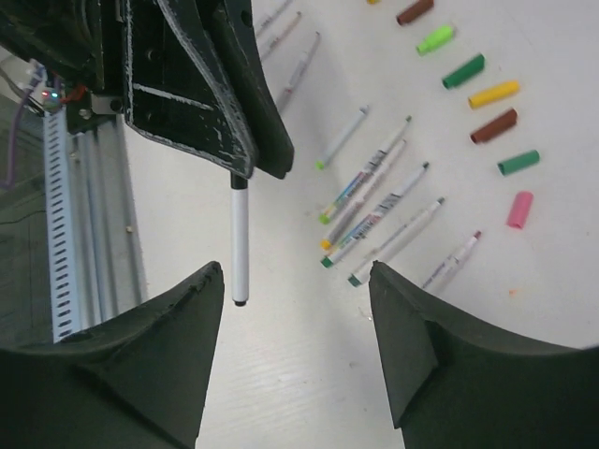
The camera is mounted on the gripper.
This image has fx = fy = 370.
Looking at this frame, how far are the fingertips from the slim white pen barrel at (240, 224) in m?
0.053 m

